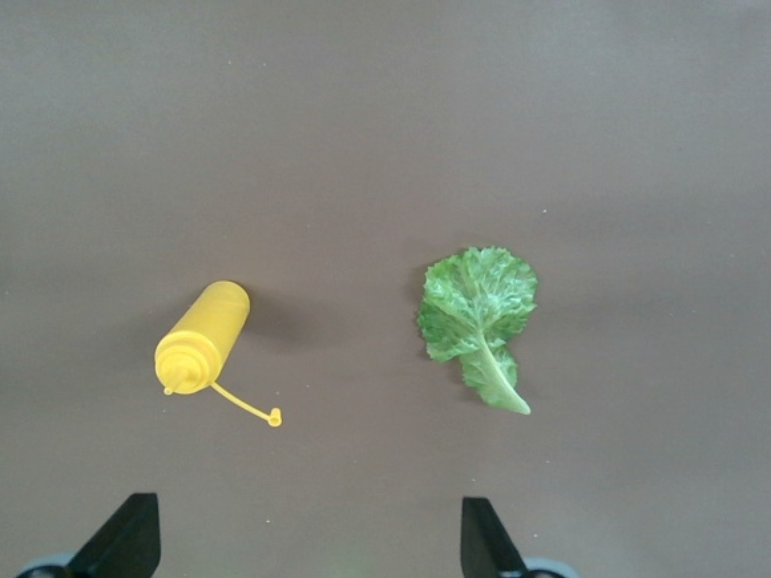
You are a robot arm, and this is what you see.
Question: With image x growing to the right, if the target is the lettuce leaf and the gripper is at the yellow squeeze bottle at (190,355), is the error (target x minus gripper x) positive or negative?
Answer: positive

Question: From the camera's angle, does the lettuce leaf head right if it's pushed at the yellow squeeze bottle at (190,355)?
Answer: no

